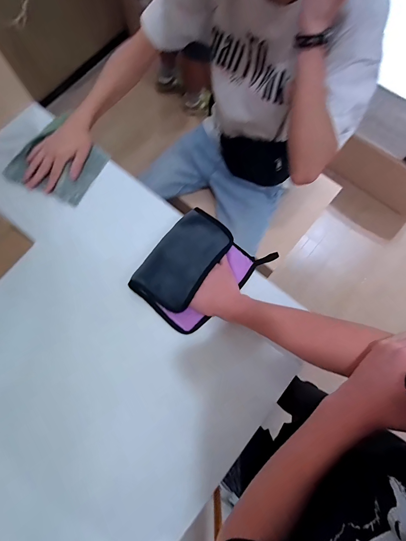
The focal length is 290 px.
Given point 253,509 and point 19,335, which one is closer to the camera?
point 253,509

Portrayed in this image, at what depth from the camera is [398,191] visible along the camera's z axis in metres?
1.350

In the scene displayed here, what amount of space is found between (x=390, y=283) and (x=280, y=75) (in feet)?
3.951

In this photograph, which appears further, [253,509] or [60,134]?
[60,134]

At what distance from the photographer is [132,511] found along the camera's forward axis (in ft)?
1.580

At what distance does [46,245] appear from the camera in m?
0.569

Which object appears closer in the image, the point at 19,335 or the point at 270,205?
the point at 19,335

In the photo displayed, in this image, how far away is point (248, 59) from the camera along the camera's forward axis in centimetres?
62.5

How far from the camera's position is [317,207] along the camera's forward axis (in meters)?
1.024

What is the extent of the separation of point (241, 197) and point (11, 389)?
2.403ft

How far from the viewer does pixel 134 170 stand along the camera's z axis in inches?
70.30

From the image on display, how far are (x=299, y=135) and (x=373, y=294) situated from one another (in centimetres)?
122.6

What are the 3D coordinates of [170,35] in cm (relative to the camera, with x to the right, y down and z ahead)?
(-6.8, -49.9, 62.2)

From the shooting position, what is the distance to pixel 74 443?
498 millimetres

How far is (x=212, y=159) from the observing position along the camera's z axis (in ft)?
3.009

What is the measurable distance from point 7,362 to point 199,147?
75.3 centimetres

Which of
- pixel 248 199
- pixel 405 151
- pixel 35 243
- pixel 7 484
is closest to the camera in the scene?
pixel 7 484

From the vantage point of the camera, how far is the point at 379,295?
1.452 metres

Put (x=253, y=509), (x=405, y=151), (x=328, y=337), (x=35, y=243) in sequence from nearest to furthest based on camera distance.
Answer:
1. (x=253, y=509)
2. (x=328, y=337)
3. (x=35, y=243)
4. (x=405, y=151)

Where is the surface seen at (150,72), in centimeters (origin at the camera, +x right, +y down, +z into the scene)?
(-27.6, -104.1, 154.2)

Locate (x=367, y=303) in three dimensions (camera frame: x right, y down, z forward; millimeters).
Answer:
(827, 164, 1477)

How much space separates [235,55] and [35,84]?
4.262ft

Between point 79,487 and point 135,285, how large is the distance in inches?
13.15
